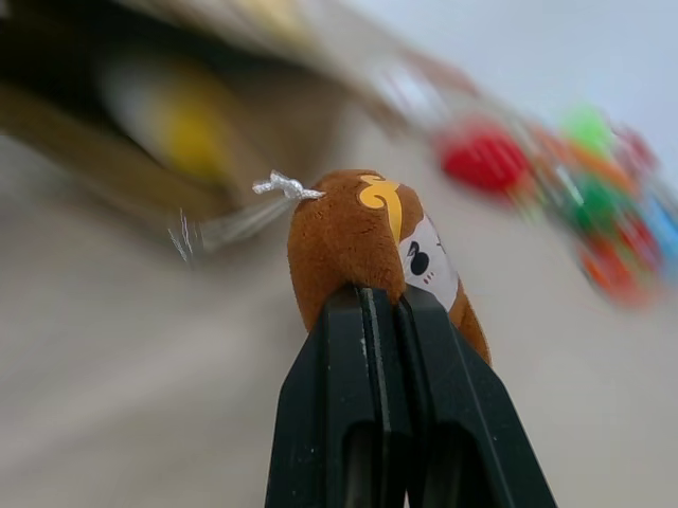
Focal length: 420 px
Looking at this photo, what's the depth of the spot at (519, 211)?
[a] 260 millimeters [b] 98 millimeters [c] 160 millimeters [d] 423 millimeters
[d]
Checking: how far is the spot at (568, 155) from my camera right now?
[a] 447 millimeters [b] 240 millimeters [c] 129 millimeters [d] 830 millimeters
[a]
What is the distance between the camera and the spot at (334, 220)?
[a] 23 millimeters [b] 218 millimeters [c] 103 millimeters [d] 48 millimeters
[c]
